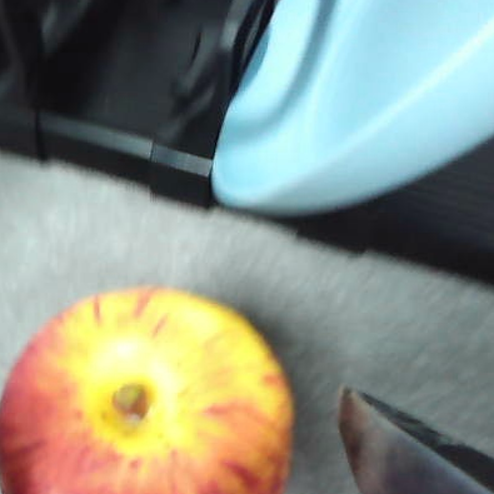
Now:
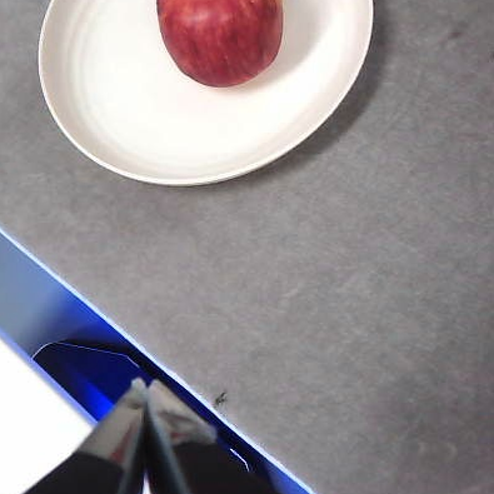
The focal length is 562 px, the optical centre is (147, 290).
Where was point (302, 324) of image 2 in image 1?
out of view
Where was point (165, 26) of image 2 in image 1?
out of view
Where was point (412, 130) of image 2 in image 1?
out of view
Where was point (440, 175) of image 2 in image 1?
out of view
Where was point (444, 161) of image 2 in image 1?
out of view
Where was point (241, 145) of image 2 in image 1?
out of view
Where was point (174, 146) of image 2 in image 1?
out of view
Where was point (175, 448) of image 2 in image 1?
on the gripper
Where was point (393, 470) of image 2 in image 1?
out of view
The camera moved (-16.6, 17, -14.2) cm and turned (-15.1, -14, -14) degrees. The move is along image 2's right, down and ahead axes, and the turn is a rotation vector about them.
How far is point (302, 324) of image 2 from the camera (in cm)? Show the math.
Match in image 1: out of view, so can't triangulate
Depth by eye ≈ 31.0 cm
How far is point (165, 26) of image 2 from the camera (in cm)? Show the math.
Match in image 1: out of view, so can't triangulate
Depth by eye ≈ 30.9 cm
